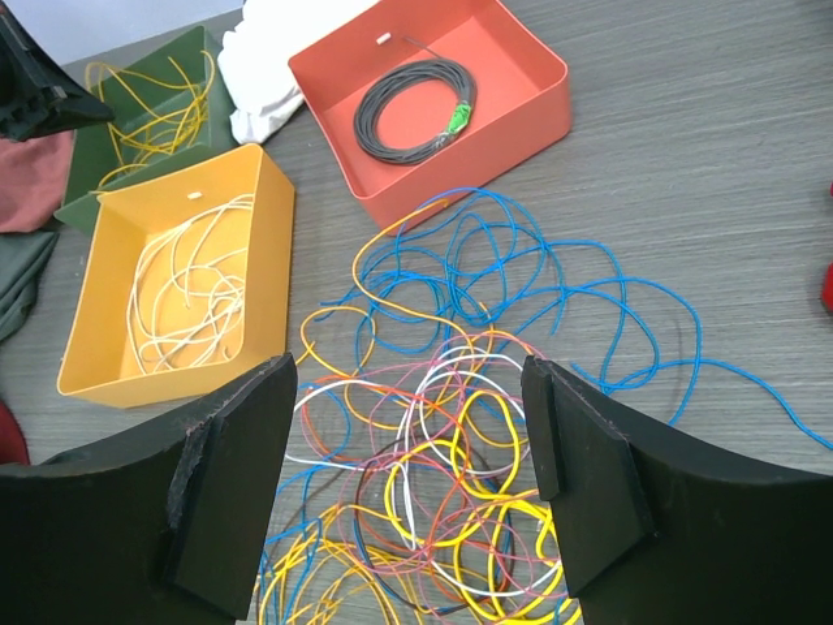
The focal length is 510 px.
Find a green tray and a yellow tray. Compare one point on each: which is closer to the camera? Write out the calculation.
Green tray: at (94, 155), depth ≈ 57.6 cm
Yellow tray: at (99, 367), depth ≈ 44.9 cm
Compare the depths: 44.9 < 57.6
Answer: yellow tray
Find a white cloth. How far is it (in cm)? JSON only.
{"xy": [276, 29], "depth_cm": 49.8}
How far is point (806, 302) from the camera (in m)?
0.306
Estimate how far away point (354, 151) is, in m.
0.485
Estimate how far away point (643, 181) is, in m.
0.374
